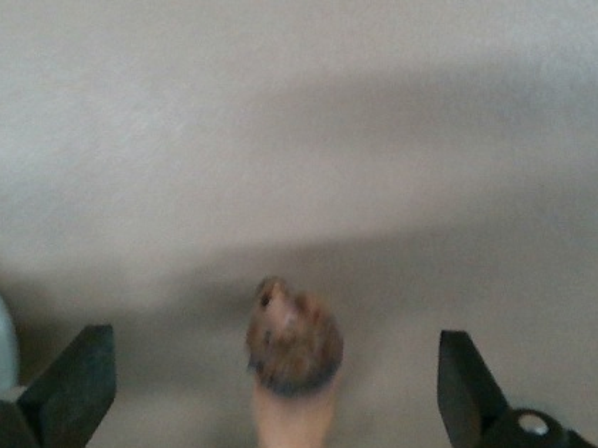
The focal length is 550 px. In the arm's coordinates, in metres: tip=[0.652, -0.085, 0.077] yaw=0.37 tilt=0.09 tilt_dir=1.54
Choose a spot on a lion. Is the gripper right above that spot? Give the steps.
Lion: pixel (295, 340)
Where the gripper would land: (279, 341)
Offset right in the image ≈ 0.005 m
Offset up in the image ≈ 0.000 m
Image right, in the arm's axes = (cos(yaw), sin(yaw)) = (cos(0.37), sin(0.37)) = (0.932, 0.362)
Image up, in the arm's axes = (-sin(yaw), cos(yaw)) = (-0.362, 0.932)
Move = offset right × image right + offset up × image up = 0.005 × (0.932, 0.362) + 0.000 × (-0.362, 0.932) = (0.005, 0.002) m
New position = tip + move = (0.652, -0.085) + (0.005, 0.002) = (0.657, -0.083) m
Length of the move = √(0.005² + 0.002²) = 0.005 m
Lined up (within 0.02 m)? 0.005 < 0.02, so yes
